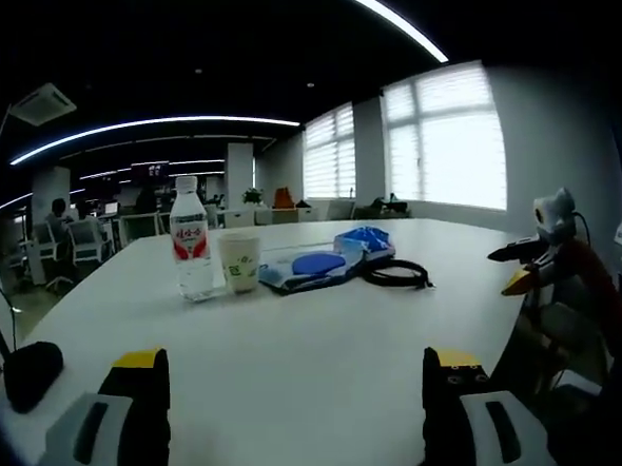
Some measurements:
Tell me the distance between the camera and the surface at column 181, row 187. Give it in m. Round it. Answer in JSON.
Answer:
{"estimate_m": 0.3}
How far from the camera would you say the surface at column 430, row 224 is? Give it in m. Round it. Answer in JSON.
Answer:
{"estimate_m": 1.4}
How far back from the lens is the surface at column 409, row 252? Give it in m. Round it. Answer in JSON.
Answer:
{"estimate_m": 0.6}
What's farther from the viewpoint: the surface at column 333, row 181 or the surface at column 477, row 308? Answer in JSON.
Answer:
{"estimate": "surface at column 333, row 181"}
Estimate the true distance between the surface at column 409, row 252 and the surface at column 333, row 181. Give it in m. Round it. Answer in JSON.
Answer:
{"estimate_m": 3.9}
